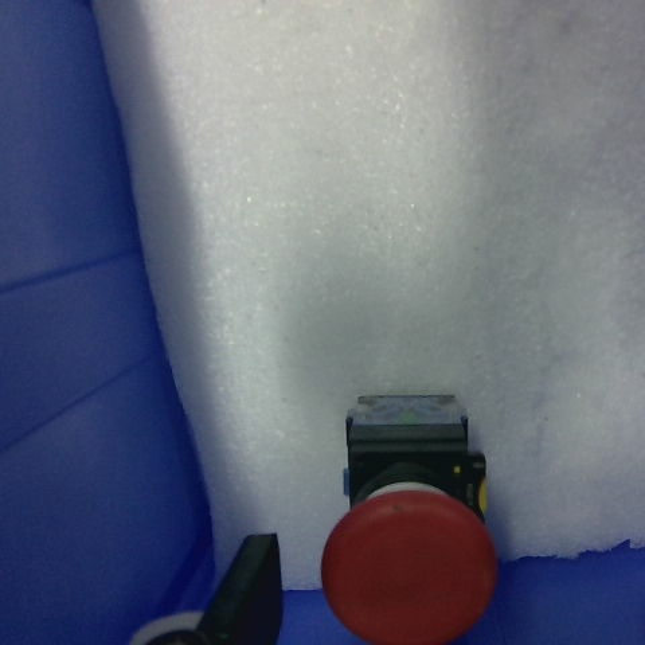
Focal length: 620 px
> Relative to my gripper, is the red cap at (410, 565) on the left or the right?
left
